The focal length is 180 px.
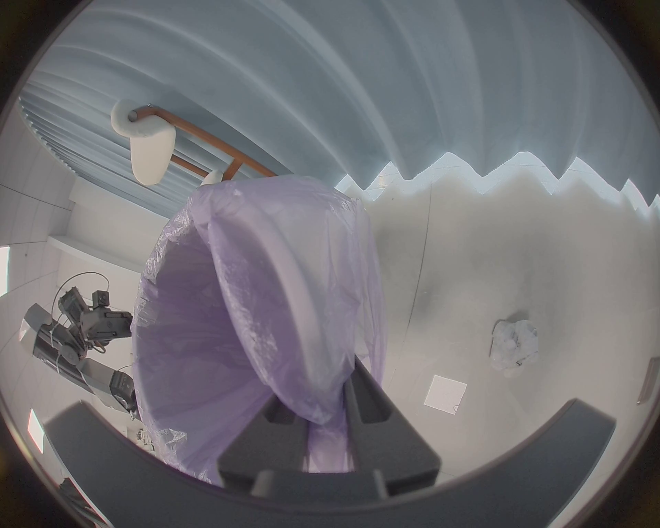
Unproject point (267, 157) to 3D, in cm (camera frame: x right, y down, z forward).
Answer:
(-21.1, -36.9, 53.6)

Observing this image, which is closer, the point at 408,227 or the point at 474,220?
the point at 474,220

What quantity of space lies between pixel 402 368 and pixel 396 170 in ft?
1.943

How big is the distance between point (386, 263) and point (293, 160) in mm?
462

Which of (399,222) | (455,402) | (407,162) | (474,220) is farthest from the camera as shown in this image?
(399,222)

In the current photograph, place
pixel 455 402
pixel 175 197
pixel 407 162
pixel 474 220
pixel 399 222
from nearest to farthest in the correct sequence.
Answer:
1. pixel 455 402
2. pixel 474 220
3. pixel 407 162
4. pixel 399 222
5. pixel 175 197

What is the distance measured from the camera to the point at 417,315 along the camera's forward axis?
0.393m

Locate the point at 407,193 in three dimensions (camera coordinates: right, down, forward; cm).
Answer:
(24.2, -21.8, 49.3)

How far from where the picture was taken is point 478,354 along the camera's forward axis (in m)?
0.277

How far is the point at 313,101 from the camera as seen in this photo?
32.3 centimetres

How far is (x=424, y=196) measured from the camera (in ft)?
1.515

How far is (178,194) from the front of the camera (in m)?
1.089

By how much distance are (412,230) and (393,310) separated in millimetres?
224

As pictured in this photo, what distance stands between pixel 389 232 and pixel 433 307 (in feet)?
0.796

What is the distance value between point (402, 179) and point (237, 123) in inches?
21.24

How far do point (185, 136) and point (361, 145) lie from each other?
2.057ft

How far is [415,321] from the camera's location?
0.391 m

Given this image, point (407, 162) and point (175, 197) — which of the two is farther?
point (175, 197)

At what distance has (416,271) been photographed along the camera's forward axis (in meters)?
0.428

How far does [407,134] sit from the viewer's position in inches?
13.61

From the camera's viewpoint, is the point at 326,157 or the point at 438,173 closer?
the point at 438,173

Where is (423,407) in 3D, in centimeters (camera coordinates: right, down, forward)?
(21.3, 32.1, 30.1)

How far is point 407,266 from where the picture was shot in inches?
17.59
